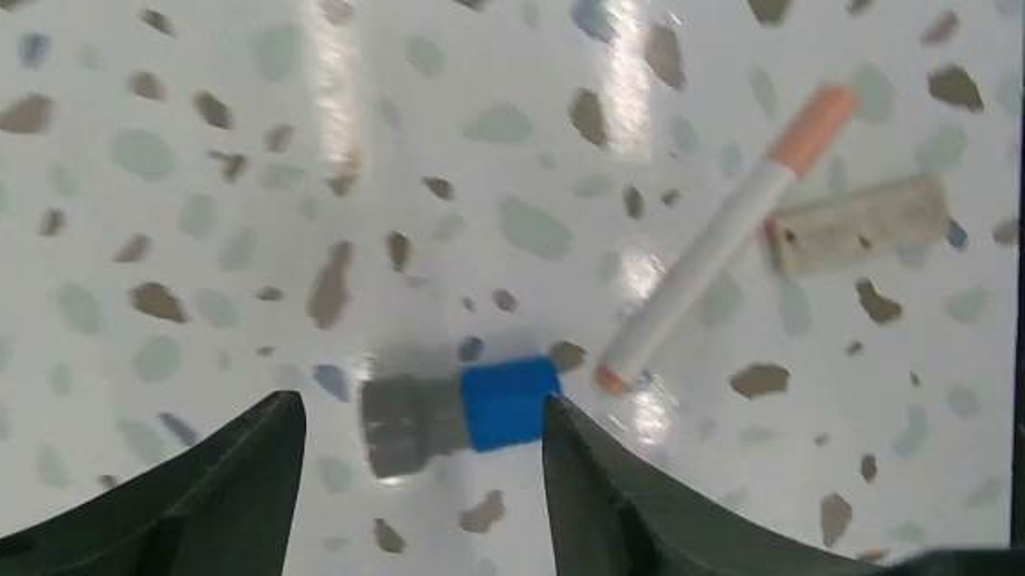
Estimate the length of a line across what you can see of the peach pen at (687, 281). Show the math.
Physical span ≈ 12.3 cm
Opposite edges: (602, 388), (844, 89)
Apparent span = √((844 - 602)² + (388 - 89)²) = 385 px
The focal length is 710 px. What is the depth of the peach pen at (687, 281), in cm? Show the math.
Depth = focal length · physical span / apparent span = 710 · 12.3 / 385 = 22.7 cm
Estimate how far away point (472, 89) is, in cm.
22.8
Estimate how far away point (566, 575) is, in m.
0.12
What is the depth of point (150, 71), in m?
0.23
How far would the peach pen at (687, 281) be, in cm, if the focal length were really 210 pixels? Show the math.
Depth = focal length · physical span / apparent span = 210 · 12.3 / 385 = 6.7 cm
